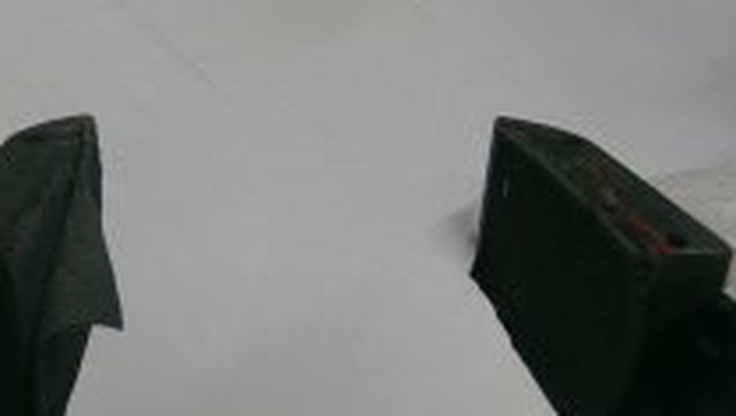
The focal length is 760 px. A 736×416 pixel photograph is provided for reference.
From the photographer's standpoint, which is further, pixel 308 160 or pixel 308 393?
pixel 308 160

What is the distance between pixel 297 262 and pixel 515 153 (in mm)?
138

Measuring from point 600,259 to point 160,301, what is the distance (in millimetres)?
148

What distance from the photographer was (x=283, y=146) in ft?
0.885

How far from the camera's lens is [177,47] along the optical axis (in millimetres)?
292

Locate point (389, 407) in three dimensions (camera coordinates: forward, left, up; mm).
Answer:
(208, -5, -54)

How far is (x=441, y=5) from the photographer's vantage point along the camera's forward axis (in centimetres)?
37.1

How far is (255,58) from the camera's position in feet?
0.986

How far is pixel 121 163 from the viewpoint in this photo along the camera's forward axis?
24.0 centimetres

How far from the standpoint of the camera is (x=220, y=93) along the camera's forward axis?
0.279m

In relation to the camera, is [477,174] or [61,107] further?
[477,174]

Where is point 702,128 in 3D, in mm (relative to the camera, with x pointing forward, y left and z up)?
(353, -141, 34)

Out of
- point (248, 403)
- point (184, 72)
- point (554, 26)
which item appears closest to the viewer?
point (248, 403)

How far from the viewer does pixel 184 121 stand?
0.264 metres

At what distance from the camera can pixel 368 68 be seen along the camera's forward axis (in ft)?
1.039

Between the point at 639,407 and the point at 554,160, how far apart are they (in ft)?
0.102

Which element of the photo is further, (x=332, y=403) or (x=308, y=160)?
(x=308, y=160)

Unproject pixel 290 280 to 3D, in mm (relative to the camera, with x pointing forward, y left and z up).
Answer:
(228, 24, -22)

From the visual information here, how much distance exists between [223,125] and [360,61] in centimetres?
7.7

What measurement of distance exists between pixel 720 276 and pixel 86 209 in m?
0.072

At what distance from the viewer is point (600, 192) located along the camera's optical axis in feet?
0.306

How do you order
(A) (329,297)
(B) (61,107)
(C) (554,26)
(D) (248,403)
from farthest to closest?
(C) (554,26) → (B) (61,107) → (A) (329,297) → (D) (248,403)
